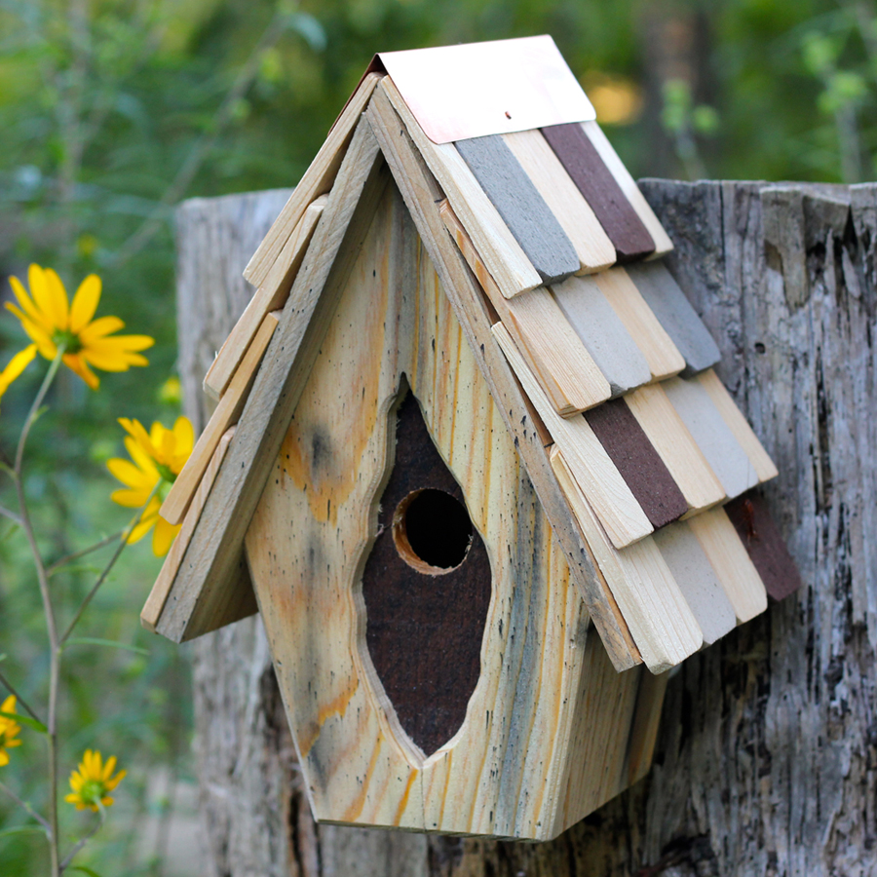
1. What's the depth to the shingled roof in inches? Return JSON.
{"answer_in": 19.4}
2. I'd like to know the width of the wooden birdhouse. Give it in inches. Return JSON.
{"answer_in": 8.2}
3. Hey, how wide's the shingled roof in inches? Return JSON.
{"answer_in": 8.8}
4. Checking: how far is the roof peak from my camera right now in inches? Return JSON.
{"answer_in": 21.6}
